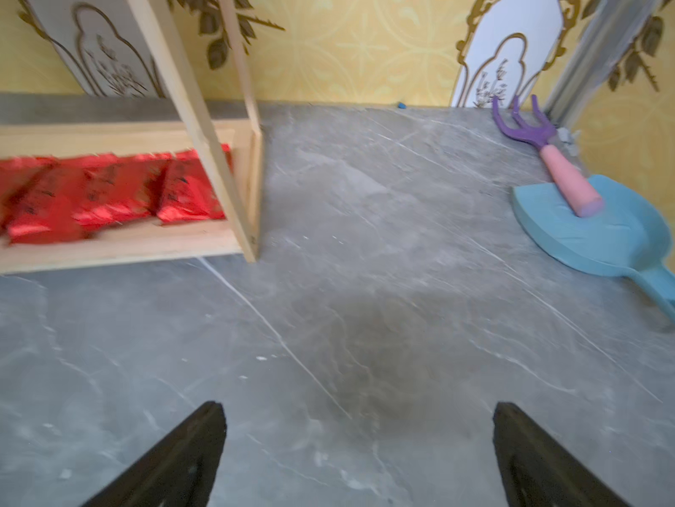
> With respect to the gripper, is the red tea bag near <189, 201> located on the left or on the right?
left
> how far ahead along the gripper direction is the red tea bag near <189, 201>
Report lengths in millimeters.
178 millimeters
